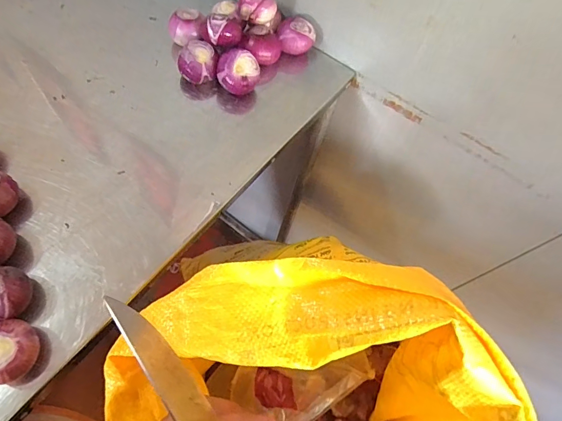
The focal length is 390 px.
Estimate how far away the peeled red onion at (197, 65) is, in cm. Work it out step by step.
Endpoints: (197, 39), (197, 85)
Actual size ~ 6.0 cm
Apparent size = 85 - 39 = 46 px
Depth = focal length * actual size / apparent size = 390 * 6.0 / 46 = 50.9 cm
